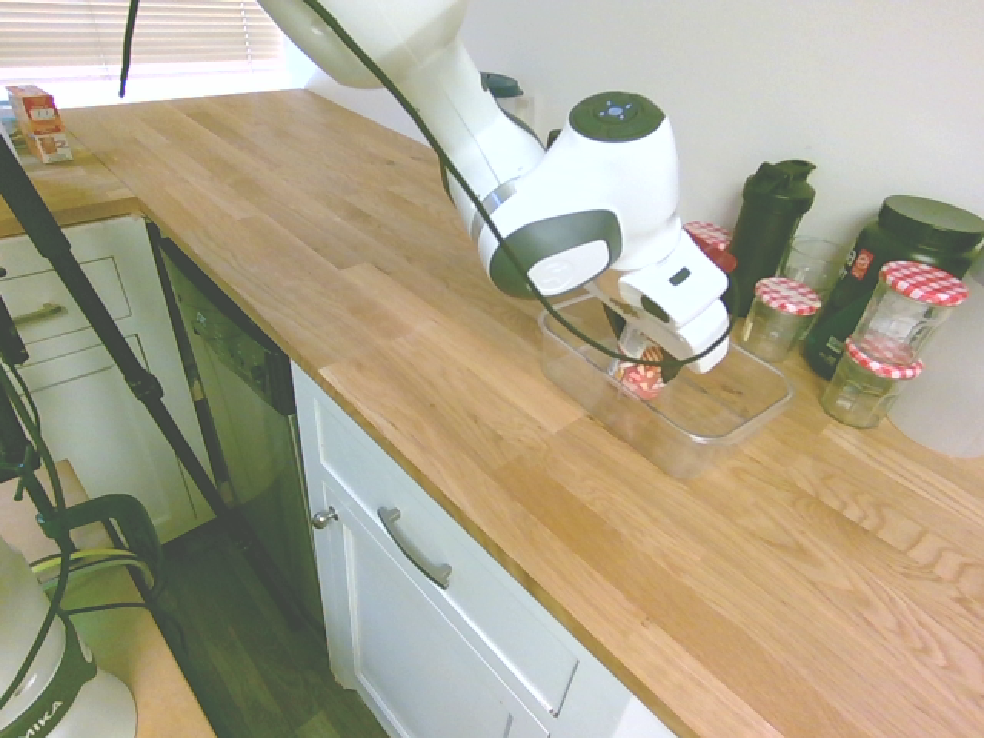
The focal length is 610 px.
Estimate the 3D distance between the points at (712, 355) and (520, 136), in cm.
26.5
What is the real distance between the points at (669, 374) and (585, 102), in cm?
32.3
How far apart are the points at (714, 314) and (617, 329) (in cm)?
18.0
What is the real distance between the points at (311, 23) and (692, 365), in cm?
43.1
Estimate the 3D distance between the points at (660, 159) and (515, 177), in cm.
11.1
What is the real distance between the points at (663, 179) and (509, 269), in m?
0.13
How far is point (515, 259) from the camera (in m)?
0.46
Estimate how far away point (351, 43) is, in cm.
30.3
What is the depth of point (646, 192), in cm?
45.7
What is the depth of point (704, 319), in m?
0.54
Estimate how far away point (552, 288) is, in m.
0.48
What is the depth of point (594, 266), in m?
0.48
